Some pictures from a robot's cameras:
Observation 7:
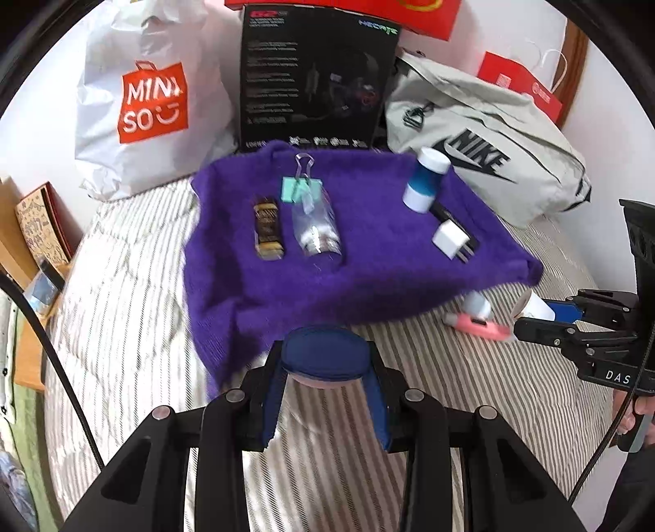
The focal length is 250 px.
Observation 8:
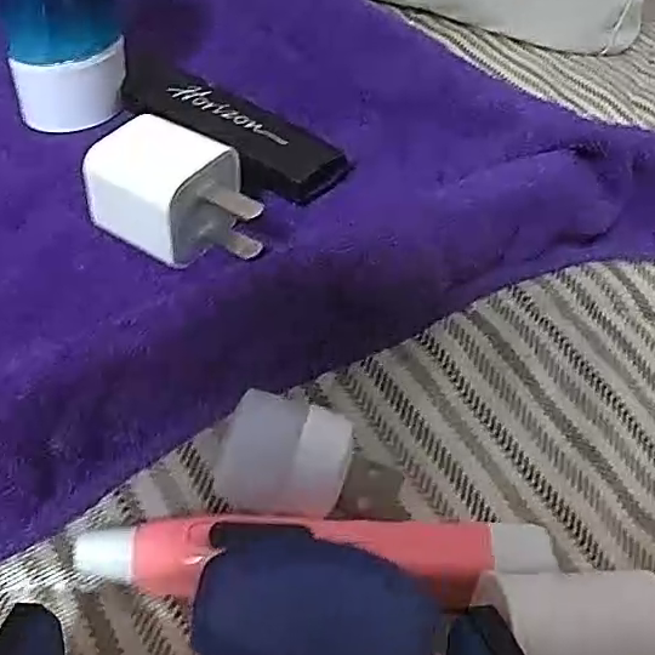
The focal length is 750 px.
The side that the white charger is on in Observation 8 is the left.
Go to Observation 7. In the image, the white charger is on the right.
